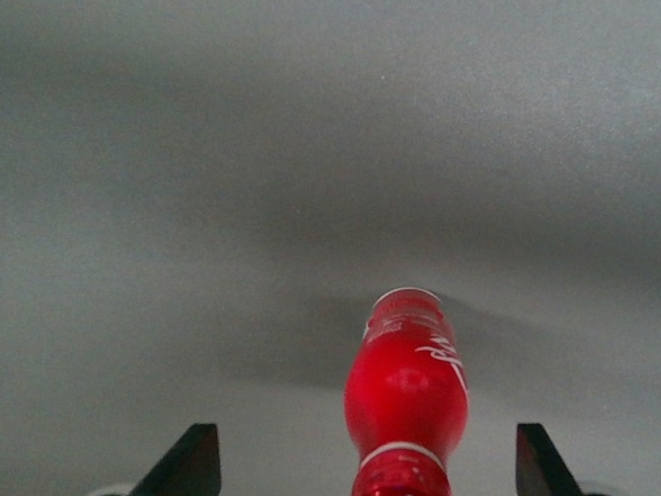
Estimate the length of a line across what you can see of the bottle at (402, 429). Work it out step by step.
Actual span ≈ 4.1 cm
Edge pixels: (349, 432), (465, 426)
Apparent span = sqrt((465 - 349)^2 + (432 - 426)^2) = 116 px
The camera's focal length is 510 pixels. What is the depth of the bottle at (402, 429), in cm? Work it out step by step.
Distance from the camera = focal length * actual span / apparent span = 510 * 4.1 / 116 = 18.0 cm
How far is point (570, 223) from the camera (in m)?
0.294
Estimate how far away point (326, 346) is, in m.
0.311
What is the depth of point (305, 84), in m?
0.288
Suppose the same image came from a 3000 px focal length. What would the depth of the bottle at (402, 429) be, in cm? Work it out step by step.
Distance from the camera = focal length * actual span / apparent span = 3000 * 4.1 / 116 = 106.0 cm
